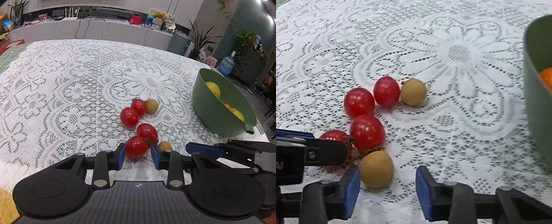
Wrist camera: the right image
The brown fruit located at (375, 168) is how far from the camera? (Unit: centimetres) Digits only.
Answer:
17.9
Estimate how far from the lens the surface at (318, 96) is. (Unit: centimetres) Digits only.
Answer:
27.4
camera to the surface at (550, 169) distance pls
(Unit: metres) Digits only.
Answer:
0.190
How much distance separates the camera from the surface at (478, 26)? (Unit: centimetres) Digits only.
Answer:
36.6
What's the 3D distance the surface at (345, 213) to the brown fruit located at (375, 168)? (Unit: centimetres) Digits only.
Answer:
9.2
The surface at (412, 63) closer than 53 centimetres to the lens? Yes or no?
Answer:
Yes.
